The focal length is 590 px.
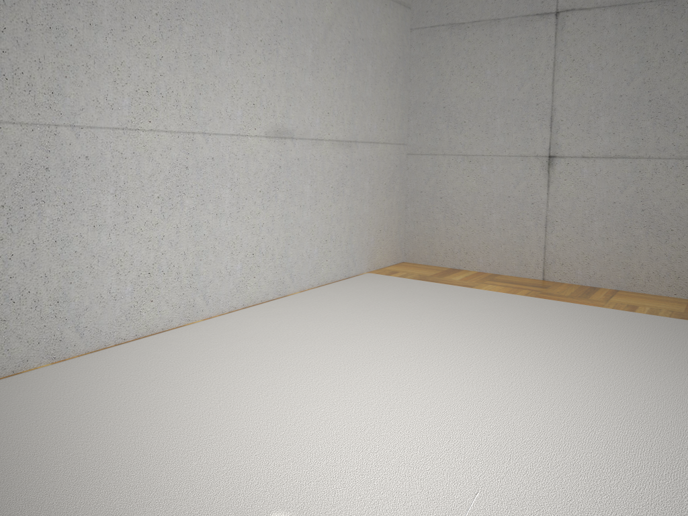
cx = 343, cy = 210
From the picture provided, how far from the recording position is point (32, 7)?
9.13 feet

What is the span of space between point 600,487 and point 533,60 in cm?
400

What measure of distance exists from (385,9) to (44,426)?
4.38 metres

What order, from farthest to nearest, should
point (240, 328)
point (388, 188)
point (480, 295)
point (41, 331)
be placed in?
point (388, 188) → point (480, 295) → point (240, 328) → point (41, 331)

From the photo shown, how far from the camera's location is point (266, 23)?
13.5ft

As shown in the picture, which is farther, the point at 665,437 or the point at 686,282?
the point at 686,282

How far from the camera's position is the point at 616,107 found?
4.83 meters

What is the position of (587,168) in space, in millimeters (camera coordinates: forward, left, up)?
(4988, -2045, 349)

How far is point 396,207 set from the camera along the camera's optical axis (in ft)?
19.1

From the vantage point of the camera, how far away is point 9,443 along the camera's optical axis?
2162 mm

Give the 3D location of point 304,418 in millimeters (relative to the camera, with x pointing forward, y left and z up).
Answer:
(2413, 162, -844)

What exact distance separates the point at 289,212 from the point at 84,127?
1751mm

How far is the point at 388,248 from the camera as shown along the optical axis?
18.9 ft

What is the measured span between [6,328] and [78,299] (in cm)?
37

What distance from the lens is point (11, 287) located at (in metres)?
2.79

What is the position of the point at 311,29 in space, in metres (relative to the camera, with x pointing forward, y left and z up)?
(4.53, 0.25, 1.38)

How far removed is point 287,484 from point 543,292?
11.0 feet

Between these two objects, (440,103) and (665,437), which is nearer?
(665,437)

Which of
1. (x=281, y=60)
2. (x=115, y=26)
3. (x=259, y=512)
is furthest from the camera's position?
(x=281, y=60)

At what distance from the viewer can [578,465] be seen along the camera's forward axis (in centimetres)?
208

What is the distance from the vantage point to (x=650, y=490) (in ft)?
6.35

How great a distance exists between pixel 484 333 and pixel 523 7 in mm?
3065
